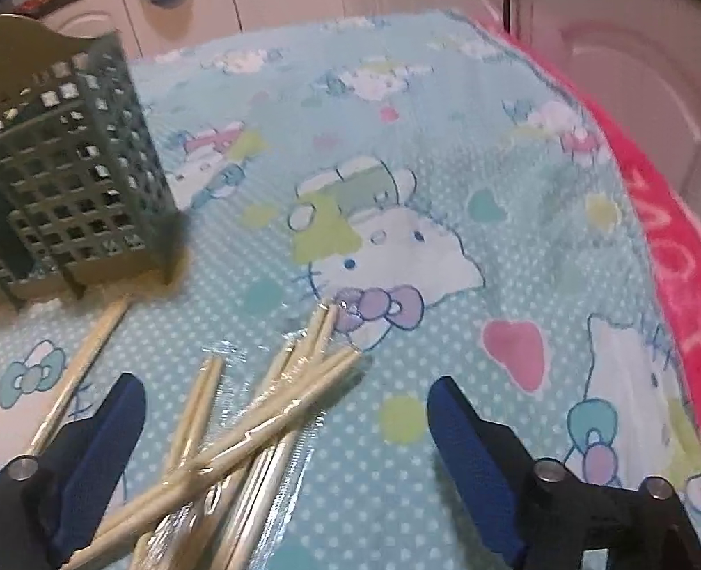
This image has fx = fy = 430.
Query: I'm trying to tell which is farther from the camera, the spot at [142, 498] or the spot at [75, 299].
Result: The spot at [75, 299].
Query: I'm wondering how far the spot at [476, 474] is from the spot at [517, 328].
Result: Approx. 0.100 m.
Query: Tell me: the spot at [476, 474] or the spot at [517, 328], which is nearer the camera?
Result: The spot at [476, 474].
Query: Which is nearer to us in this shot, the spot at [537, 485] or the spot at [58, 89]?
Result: The spot at [537, 485].
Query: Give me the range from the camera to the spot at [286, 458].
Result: Approx. 0.144 m.
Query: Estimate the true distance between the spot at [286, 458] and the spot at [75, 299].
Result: Approx. 0.157 m.
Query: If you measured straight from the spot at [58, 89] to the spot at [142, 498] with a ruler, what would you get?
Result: Approx. 0.220 m.
